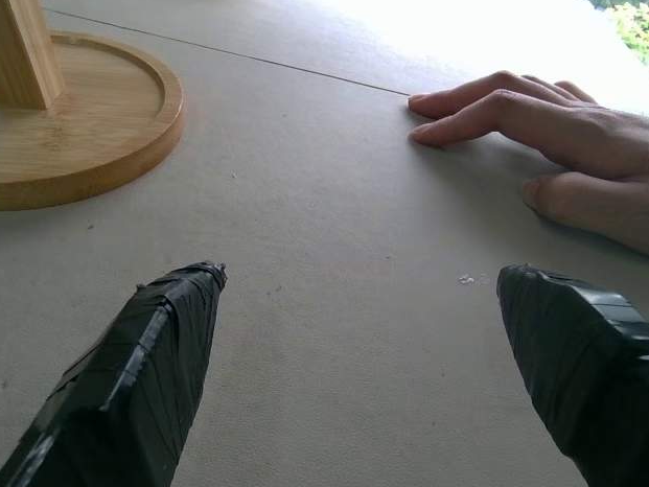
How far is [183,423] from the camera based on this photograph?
0.246ft

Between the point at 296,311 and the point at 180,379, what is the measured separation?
0.234 ft

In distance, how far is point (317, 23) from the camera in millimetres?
323

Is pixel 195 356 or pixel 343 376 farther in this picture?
pixel 343 376

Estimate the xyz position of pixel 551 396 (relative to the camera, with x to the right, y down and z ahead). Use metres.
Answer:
(0.043, 0.029, 0.076)

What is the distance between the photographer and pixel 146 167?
6.71 inches

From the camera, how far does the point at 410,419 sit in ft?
0.410

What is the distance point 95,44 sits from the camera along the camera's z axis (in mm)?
213

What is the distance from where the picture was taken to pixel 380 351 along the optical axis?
0.138 metres

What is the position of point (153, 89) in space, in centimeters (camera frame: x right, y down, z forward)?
(-8.4, -7.5, 19.7)

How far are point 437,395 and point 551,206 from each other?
111 millimetres

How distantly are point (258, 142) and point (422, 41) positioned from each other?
0.217 metres

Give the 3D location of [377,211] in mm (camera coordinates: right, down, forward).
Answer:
(24, -14, 185)

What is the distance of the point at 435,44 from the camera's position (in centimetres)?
34.3

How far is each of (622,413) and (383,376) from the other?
3.08 inches

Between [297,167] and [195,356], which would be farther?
[297,167]

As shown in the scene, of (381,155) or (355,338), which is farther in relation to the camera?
(381,155)

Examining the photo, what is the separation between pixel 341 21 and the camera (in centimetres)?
33.7

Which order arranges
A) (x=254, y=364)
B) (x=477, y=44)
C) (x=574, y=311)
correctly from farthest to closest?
(x=477, y=44)
(x=254, y=364)
(x=574, y=311)

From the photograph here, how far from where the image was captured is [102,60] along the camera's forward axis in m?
0.207

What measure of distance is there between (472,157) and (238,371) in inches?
6.85

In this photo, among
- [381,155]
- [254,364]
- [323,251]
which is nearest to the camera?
[254,364]
